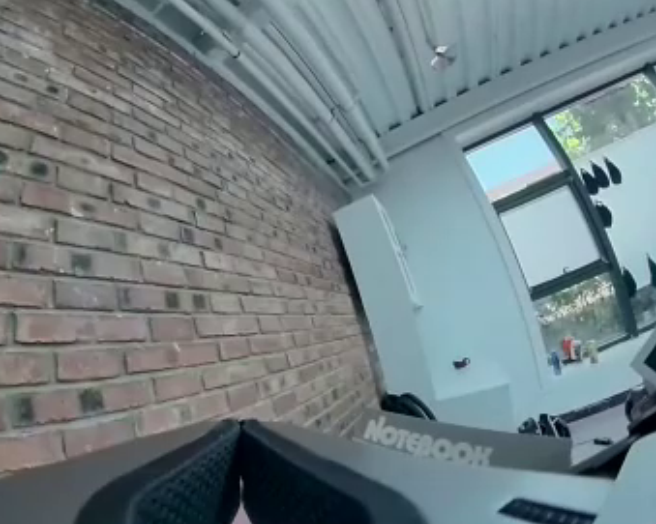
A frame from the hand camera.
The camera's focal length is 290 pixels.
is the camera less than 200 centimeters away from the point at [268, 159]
yep
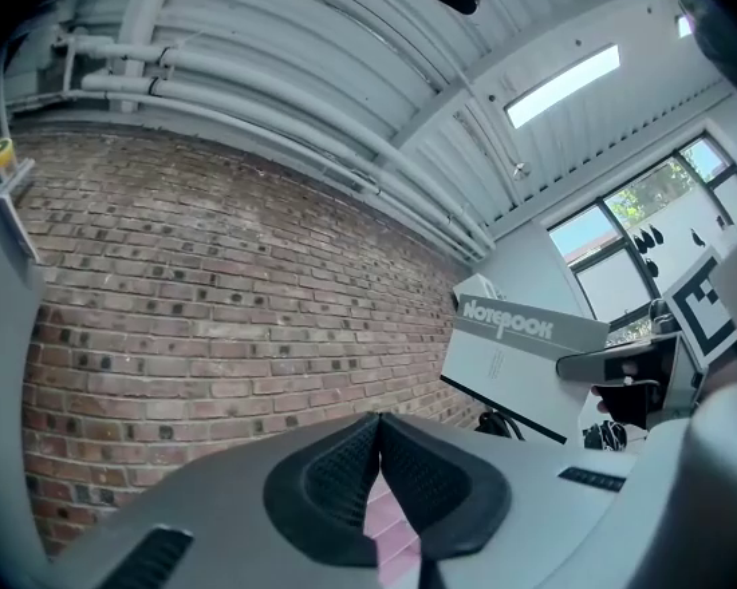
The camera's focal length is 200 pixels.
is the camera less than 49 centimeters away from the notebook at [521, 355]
yep
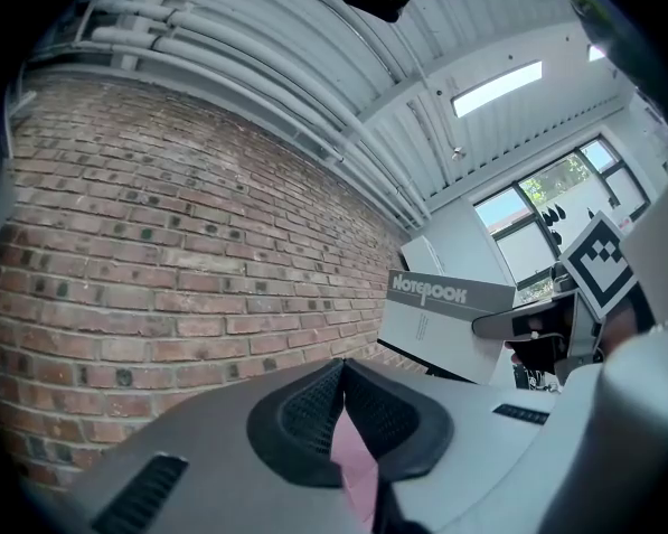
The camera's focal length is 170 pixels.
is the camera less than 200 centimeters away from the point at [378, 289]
yep
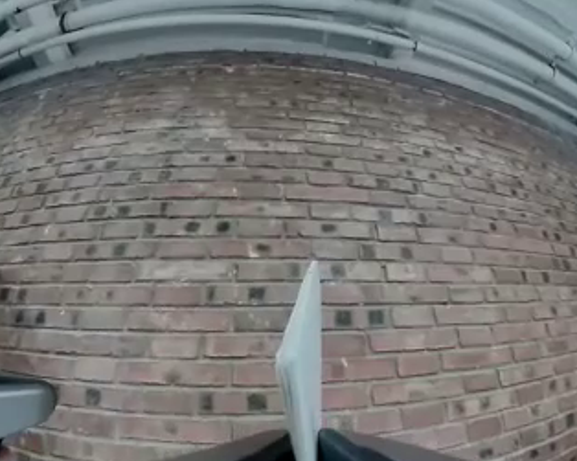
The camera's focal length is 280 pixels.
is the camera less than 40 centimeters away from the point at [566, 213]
nope
